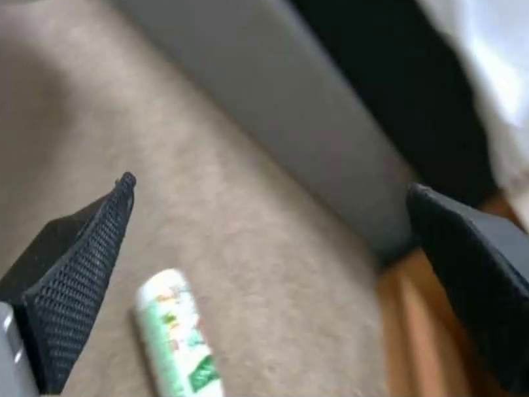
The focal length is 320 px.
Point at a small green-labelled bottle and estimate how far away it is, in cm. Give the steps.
Pixel: (178, 335)
Endpoints: (144, 351), (201, 331)
Span in pixels = √((201 − 144)² + (351 − 331)²) = 60 px
Physical span ≈ 5.4 cm
Depth = focal length × physical span ÷ span in pixels = 320 × 5.4 ÷ 60 = 28.8 cm
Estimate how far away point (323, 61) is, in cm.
49.2
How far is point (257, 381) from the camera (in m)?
0.378
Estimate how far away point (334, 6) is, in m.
0.424
